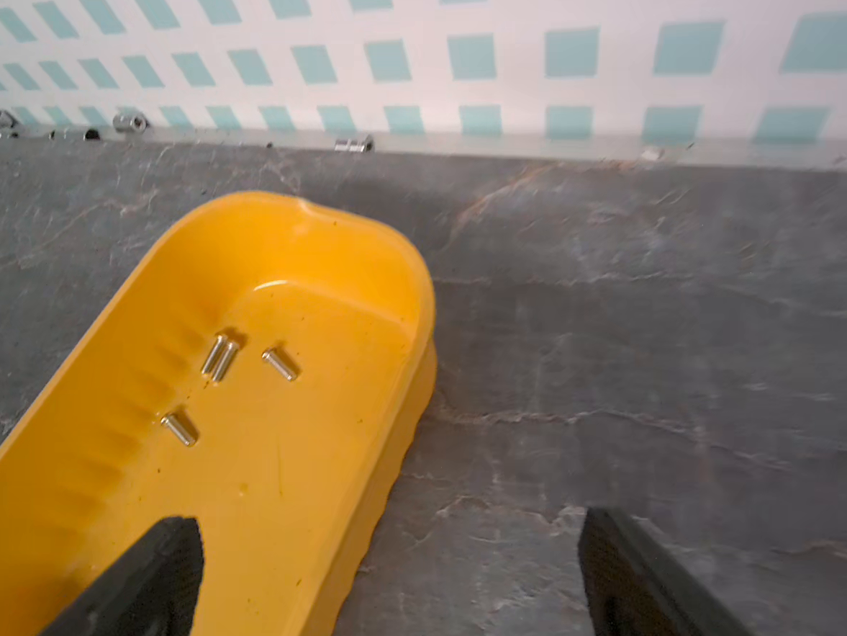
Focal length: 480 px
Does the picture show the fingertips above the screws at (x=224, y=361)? no
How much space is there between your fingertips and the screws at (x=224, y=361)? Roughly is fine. 217 mm
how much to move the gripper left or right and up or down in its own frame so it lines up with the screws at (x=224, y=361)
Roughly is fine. left 101 mm and down 83 mm
